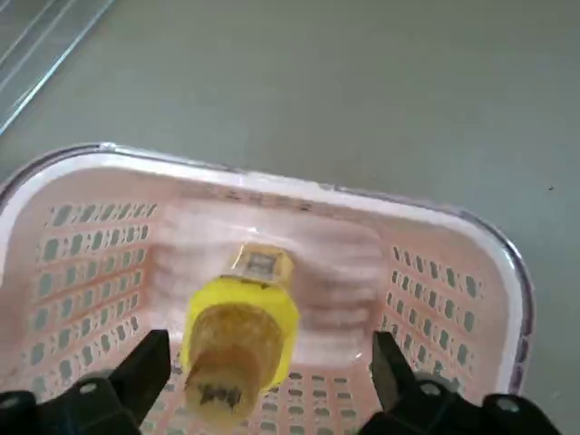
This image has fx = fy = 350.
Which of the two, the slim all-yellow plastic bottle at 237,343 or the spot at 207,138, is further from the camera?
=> It's the spot at 207,138.
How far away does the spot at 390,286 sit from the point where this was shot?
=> It's roughly 338mm from the lens.
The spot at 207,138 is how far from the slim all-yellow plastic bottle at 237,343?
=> Best guess: 245mm.
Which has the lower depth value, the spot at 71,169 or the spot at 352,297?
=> That's the spot at 71,169.
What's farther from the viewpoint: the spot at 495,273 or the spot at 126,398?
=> The spot at 495,273, by depth.
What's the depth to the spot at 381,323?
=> Close to 344mm.
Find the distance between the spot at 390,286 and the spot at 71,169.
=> I get 277mm.
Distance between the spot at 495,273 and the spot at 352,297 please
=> It's about 182mm.
